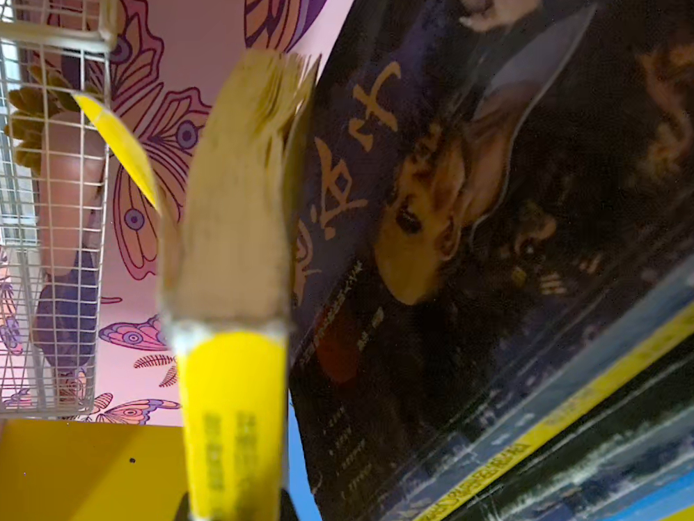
Looking at the spot at <415, 306> and the spot at <546, 336>, the camera sits closer to the spot at <546, 336>.
Between the spot at <25, 498> and the spot at <502, 476>, the object deeper in the scene is the spot at <25, 498>.
Measured from the camera, the spot at <118, 294> is 49.1 cm away.
The photo places the spot at <86, 203> at a depth of 17.9 cm.
The distance from the spot at <415, 306> to the spot at <546, 336> is 4.3 cm.
The range from the camera to the spot at <138, 431> is 45.3 cm.
The direct distance between the spot at <138, 431> and the spot at <502, 476> works out to 40.5 cm.
